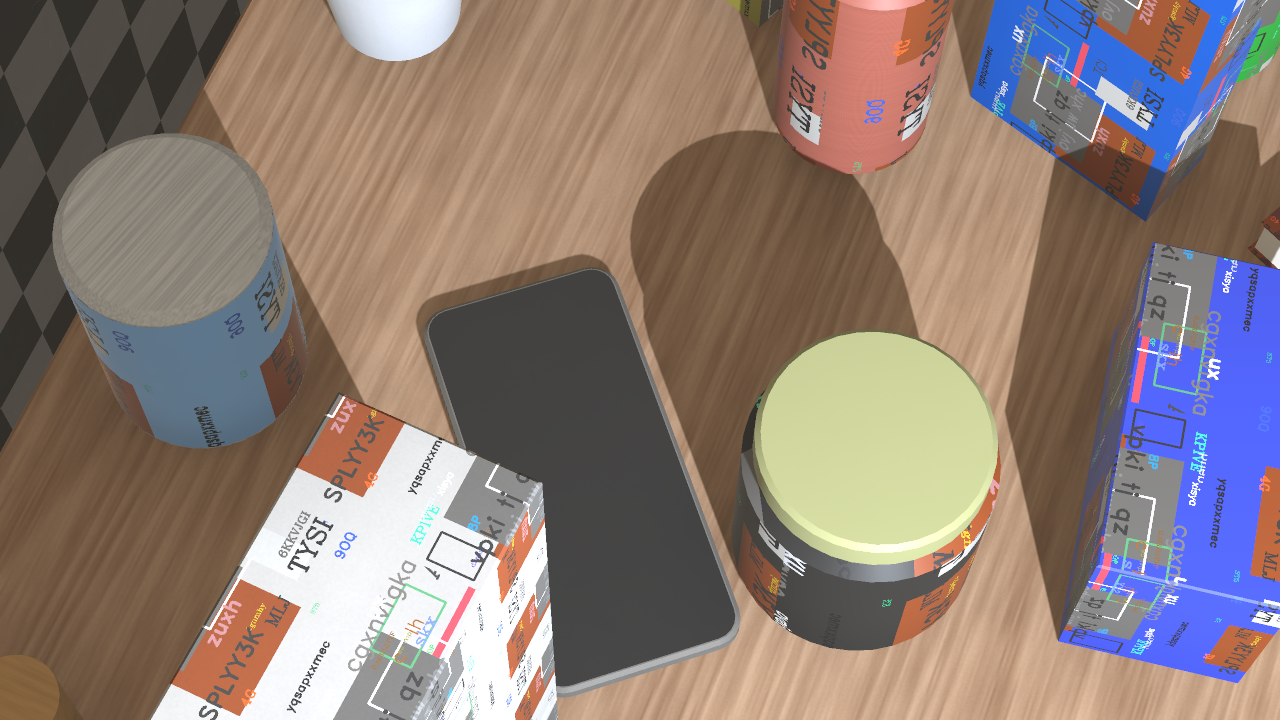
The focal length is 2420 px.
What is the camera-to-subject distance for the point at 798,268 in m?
0.93

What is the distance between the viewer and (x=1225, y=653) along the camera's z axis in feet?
2.75

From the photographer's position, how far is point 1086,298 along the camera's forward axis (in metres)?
0.93

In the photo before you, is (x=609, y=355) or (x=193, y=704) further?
(x=609, y=355)

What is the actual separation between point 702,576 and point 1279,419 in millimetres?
208

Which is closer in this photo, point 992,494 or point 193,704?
point 193,704

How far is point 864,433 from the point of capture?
0.80 metres

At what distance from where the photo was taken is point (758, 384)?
0.91 m

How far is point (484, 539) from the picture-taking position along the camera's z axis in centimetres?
58.3

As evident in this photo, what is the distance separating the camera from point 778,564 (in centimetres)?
81.7

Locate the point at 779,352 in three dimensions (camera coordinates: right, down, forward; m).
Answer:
(0.053, -0.003, 0.916)

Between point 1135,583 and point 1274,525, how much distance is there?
1.98 inches

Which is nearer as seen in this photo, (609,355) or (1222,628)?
(1222,628)

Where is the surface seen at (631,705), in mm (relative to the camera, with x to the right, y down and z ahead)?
(-3, 122, 857)

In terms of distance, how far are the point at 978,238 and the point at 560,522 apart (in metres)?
0.20

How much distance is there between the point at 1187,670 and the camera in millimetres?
862

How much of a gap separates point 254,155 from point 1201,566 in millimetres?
398
